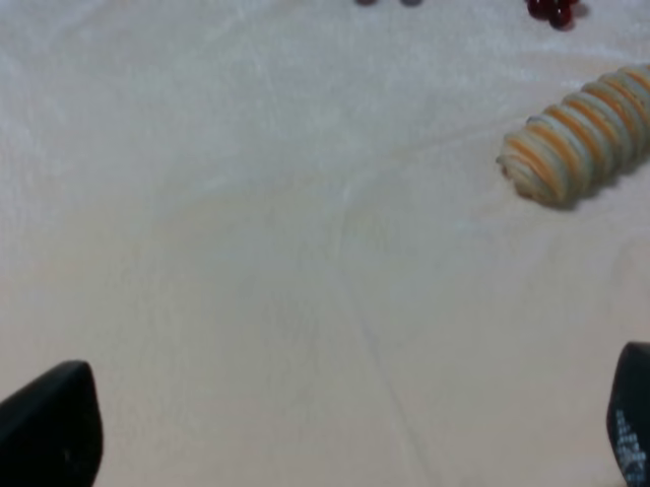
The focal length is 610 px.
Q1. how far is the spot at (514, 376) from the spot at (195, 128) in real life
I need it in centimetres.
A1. 28.2 centimetres

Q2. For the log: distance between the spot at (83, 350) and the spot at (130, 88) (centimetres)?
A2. 21.0 centimetres

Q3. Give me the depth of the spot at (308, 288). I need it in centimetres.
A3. 40.0 centimetres

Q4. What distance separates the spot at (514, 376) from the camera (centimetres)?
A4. 36.8 centimetres

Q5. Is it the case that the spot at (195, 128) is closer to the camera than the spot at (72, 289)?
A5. No

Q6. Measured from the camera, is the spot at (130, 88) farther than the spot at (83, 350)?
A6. Yes

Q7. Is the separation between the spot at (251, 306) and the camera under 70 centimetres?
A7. Yes

